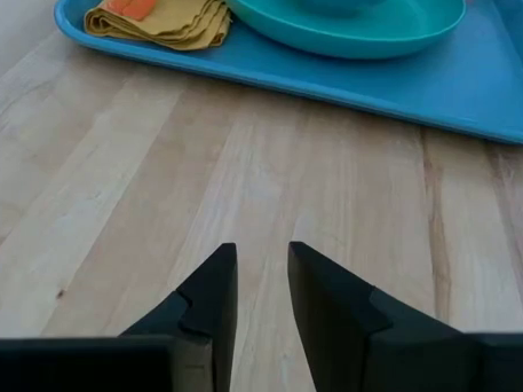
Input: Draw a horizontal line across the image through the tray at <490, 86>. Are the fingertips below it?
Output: Yes.
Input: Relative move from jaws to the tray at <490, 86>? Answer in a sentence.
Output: Relative to the gripper's fingertips, the tray at <490, 86> is positioned 22.6 centimetres to the right, 3.0 centimetres up and 24.4 centimetres forward.
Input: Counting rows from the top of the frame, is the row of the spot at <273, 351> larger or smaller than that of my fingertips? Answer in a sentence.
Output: The row number is larger for the spot at <273, 351>.
